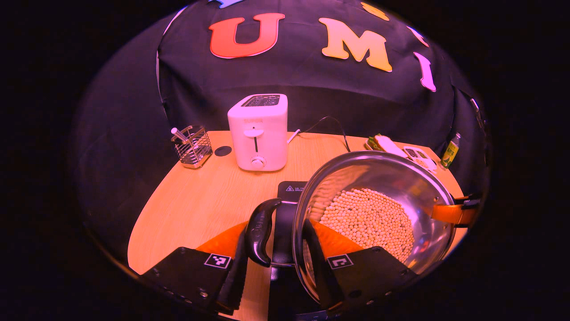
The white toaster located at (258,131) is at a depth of 24.5 centimeters.
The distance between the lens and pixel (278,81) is 42.9 centimeters.
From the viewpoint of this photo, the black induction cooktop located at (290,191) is 22.4 centimeters away.
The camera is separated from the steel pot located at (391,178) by 20.8 centimeters.
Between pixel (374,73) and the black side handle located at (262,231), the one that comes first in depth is the black side handle located at (262,231).
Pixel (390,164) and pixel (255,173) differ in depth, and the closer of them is pixel (390,164).
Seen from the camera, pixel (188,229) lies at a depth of 18.4 centimeters.
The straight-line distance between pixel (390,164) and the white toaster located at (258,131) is 24.5 centimeters.
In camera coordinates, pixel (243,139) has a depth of 25.6 centimeters.
